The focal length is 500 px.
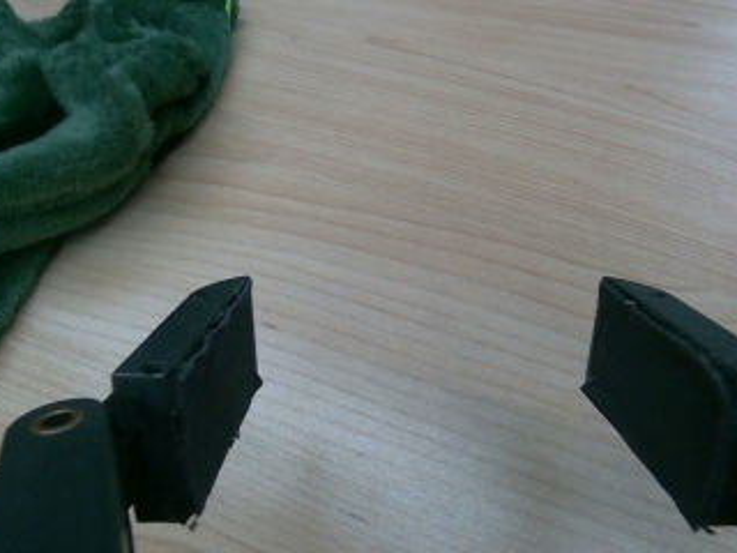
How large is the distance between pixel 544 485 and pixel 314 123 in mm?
153

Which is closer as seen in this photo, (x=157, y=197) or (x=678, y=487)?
(x=678, y=487)

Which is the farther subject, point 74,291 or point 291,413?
point 74,291

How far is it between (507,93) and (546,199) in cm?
6.0

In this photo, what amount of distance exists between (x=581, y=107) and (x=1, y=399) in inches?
8.73

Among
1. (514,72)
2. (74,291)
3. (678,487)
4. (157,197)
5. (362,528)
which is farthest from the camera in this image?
(514,72)

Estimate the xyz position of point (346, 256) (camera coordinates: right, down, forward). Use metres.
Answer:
(-0.007, -0.006, 0.163)

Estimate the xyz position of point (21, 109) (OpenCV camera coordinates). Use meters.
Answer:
(-0.104, -0.050, 0.151)

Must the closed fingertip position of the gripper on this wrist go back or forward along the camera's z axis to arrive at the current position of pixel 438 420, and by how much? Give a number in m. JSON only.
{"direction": "forward", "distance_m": 0.019}

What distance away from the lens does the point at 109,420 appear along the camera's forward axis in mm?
64

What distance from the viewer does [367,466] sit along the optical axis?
4.94 inches

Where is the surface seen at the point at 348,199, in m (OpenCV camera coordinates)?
(-0.007, -0.027, 0.177)

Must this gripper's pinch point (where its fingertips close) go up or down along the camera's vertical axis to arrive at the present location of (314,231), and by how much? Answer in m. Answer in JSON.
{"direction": "up", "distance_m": 0.022}

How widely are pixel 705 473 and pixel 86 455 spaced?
0.08 meters

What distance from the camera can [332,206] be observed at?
17.6 cm

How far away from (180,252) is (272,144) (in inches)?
2.28

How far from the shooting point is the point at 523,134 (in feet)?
0.63

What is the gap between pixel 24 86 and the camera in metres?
0.15

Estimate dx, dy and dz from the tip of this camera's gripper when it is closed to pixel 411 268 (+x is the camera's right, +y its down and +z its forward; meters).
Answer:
(0.002, -0.009, 0.047)

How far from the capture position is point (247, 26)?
248mm

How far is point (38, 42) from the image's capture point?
0.723 feet

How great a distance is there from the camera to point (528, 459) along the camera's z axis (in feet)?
0.41

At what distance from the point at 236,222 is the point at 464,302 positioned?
83mm

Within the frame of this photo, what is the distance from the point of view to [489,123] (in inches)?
7.71

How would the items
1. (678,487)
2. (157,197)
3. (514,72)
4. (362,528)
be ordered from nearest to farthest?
(678,487) < (362,528) < (157,197) < (514,72)

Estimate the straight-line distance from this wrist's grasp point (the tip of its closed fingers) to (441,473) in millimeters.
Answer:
44

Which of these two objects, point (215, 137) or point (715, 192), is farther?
point (215, 137)
